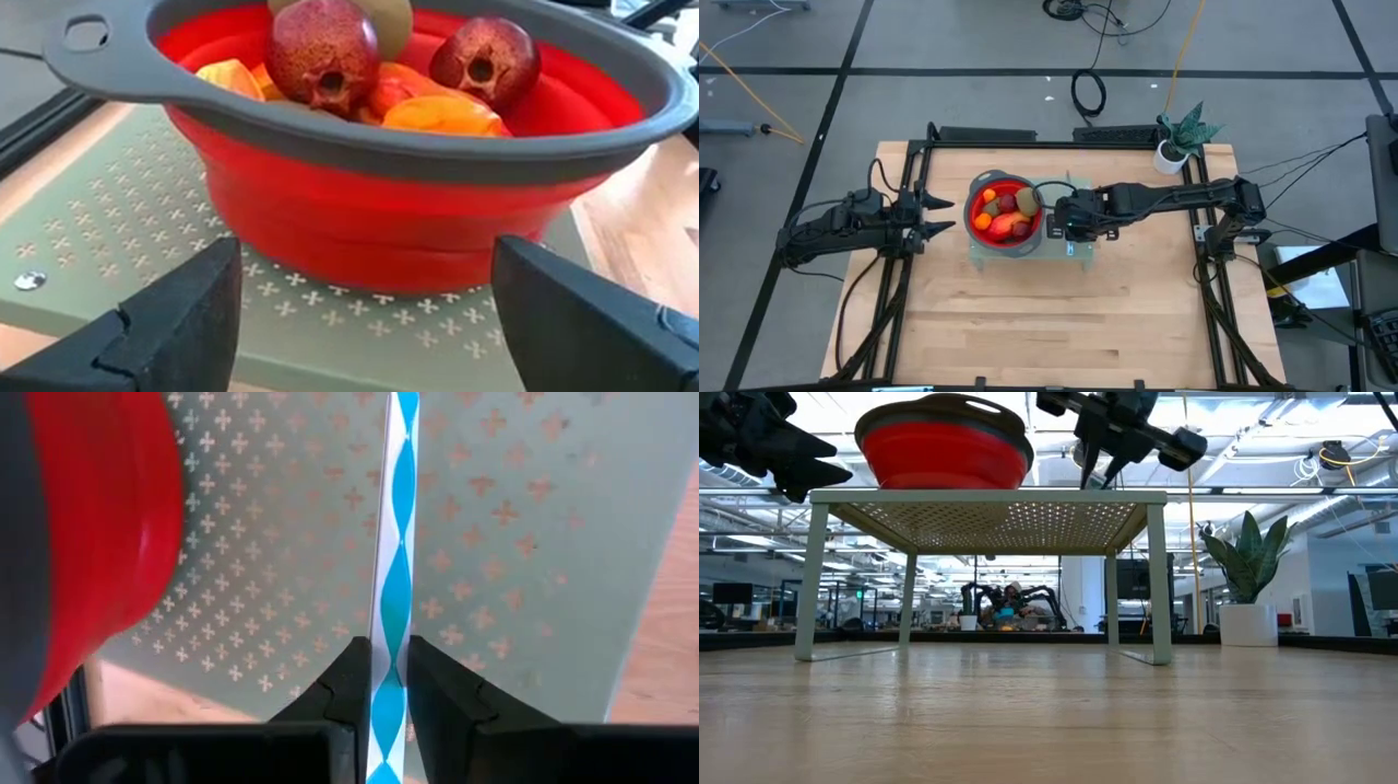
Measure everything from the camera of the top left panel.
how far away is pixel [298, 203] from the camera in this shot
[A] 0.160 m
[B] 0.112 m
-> A
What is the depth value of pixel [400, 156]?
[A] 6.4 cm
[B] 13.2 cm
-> B
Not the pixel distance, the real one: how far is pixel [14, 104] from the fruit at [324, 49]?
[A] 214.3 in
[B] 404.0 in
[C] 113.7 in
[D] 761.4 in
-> C
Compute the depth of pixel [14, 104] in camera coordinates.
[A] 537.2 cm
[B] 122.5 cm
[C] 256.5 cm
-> C
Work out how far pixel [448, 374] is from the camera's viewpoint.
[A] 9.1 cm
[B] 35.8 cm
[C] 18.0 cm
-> C
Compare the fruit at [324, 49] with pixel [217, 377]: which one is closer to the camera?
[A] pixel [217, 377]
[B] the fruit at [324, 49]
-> A
